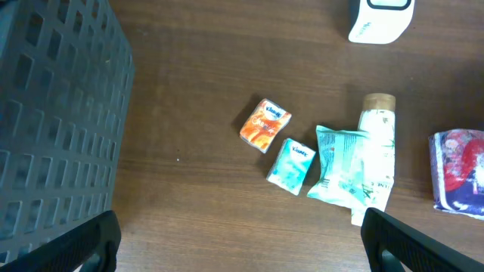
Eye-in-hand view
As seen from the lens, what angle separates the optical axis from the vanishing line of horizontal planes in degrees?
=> 78
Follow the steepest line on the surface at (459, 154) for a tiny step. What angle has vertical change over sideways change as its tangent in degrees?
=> 12
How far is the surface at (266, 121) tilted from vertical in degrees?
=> 86
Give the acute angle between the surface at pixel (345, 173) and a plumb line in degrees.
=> 80
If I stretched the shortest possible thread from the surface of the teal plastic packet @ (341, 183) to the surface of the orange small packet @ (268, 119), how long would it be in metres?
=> 0.047
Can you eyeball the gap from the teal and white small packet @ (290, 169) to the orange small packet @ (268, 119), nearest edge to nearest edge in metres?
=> 0.015
